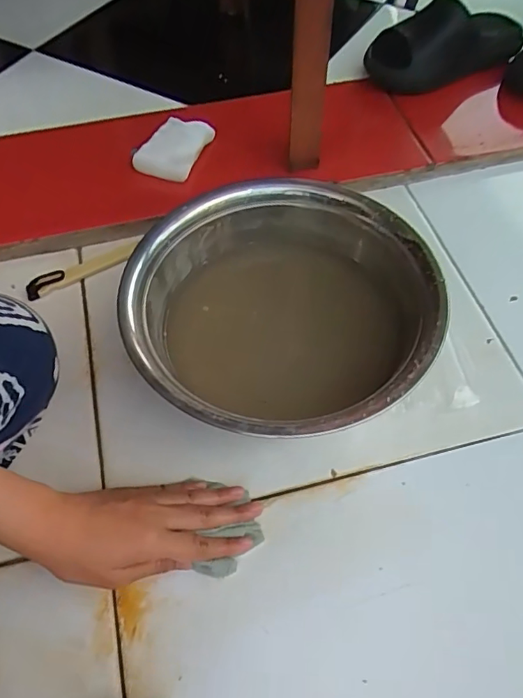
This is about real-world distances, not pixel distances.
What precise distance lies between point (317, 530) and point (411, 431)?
0.408ft

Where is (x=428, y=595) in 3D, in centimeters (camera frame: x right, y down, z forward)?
(12.7, 18.8, 39.5)

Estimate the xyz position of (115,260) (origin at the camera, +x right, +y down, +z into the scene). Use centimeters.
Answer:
(-16.3, -9.8, 58.7)

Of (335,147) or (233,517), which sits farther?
(335,147)

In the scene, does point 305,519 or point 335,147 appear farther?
point 335,147

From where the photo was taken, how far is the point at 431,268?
1.495 ft

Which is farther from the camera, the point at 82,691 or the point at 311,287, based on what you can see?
the point at 311,287

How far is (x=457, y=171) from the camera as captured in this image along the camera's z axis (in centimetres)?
66.7

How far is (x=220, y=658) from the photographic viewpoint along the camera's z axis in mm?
377

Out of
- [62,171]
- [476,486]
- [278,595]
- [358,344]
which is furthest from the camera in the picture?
[62,171]

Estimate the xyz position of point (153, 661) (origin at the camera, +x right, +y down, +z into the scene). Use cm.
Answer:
(-7.9, 22.6, 37.3)

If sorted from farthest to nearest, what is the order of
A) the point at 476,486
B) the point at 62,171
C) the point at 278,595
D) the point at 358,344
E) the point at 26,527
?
the point at 62,171 > the point at 358,344 > the point at 476,486 > the point at 278,595 > the point at 26,527

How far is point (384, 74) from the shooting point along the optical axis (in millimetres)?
755

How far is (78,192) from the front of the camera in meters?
0.735

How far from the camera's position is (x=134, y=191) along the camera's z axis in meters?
0.676

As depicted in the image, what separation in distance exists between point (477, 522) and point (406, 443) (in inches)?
3.31

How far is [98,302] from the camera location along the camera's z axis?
56.6cm

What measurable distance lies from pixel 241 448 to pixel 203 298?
0.485 ft

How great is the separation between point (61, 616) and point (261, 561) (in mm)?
156

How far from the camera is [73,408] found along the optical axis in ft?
1.567

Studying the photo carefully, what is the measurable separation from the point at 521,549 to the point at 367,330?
22.8cm

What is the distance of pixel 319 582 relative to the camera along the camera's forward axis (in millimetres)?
403

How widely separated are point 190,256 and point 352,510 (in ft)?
0.930
